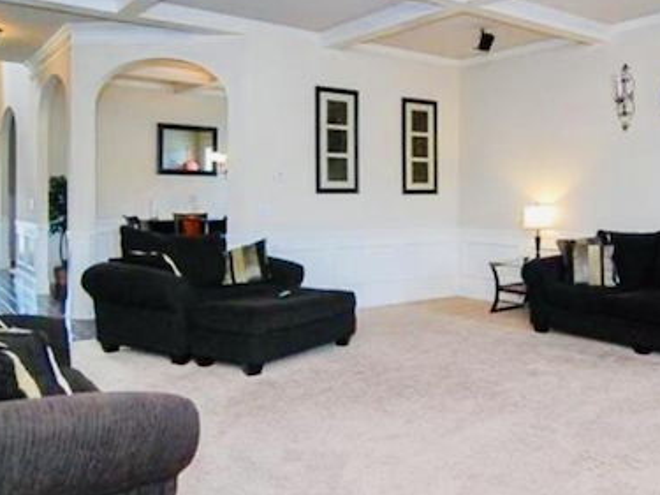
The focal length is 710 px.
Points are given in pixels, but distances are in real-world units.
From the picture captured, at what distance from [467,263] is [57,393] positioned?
628 centimetres

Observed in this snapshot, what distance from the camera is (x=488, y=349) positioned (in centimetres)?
527

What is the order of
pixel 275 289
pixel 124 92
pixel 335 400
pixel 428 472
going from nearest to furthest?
1. pixel 428 472
2. pixel 335 400
3. pixel 275 289
4. pixel 124 92

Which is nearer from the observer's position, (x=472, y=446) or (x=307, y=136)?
(x=472, y=446)

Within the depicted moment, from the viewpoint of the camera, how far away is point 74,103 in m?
6.61

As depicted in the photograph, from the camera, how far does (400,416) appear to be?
3759 mm

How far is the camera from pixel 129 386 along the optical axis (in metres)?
4.47

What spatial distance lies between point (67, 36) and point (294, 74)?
2.04 metres

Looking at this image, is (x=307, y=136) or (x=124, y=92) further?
(x=124, y=92)

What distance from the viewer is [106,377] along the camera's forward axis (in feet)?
15.4

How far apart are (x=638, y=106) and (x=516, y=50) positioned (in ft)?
5.04

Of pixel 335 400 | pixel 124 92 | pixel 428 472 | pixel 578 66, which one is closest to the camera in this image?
pixel 428 472

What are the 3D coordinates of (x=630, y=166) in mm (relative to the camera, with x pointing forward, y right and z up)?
(6170, 2697, 725)

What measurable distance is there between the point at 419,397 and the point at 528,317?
274 centimetres

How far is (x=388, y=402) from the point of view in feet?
13.2

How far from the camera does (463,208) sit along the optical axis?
798 cm

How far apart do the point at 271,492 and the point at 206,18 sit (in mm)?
4519

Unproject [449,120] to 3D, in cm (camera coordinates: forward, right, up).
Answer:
(793, 135, 143)

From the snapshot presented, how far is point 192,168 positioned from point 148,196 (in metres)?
0.73

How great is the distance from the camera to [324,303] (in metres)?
5.17

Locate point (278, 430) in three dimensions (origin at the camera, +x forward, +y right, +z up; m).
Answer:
(3.59, -0.25, -0.90)

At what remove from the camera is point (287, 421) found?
12.2 ft

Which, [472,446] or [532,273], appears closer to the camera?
[472,446]
